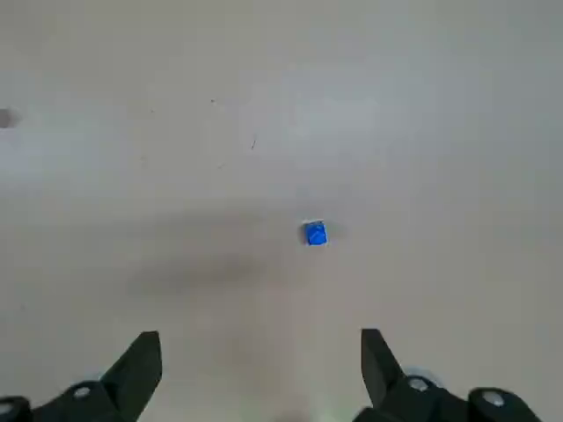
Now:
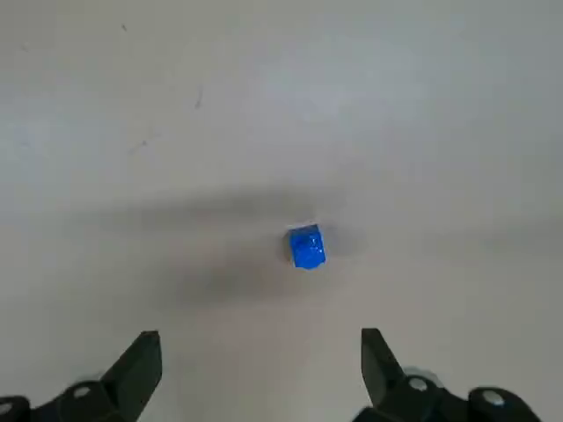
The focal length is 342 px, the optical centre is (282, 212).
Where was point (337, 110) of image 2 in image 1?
[335, 152]
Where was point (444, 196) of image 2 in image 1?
[398, 203]
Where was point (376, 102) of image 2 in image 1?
[358, 148]
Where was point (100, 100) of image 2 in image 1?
[197, 143]
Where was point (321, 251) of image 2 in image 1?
[324, 235]
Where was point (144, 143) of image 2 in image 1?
[221, 168]
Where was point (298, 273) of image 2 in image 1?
[310, 249]
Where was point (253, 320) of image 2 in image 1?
[281, 278]
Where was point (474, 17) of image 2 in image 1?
[414, 102]
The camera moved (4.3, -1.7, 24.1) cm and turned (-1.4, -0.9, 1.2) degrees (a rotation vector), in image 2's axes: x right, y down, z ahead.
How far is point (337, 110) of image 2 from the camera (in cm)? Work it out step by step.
In image 1: (335, 152)
Lens distortion: small
Corrected for the turn = (335, 152) rotated by (1.4, 0.9, -1.2) degrees = (339, 142)
Parallax in y = 142 - 110 = 32 px
Pixels from centre = 142 - 212 = -70 px
Depth = (focal length * move down - pixels from centre * move ahead) / parallax = (342 * (-1.7) - (-70) * 24.1) / 32 = (-581.4 - (-1687)) / 32 = 1105.6 / 32 = 34.5 cm
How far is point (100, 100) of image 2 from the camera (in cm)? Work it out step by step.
In image 1: (197, 143)
Lens distortion: small
Corrected for the turn = (197, 143) rotated by (1.4, 0.9, -1.2) degrees = (201, 136)
Parallax in x = 201 - 100 = 101 px
Pixels from centre = 201 - 282 = -81 px
Depth = (focal length * move right - pixels from centre * move ahead) / parallax = (342 * 4.3 - (-81) * 24.1) / 101 = (1470.6 - (-1952.1)) / 101 = 3422.7 / 101 = 33.9 cm
